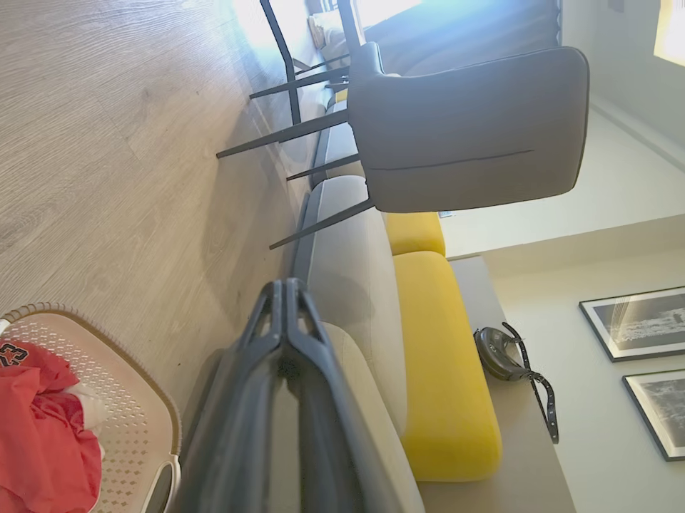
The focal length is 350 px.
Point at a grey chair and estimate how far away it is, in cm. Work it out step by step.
Pixel: (466, 129)
Edges: (251, 141), (588, 77)
Size in the image = √((588 - 251)² + (141 - 77)²) = 343 px
Real size ≈ 82.6 cm
Depth = focal length × real size / size in the image = 350 × 82.6 / 343 = 84.3 cm
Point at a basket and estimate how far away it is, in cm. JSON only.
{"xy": [138, 428], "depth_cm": 47.3}
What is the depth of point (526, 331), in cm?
216.2
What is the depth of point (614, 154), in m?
2.560
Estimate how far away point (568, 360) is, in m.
1.944
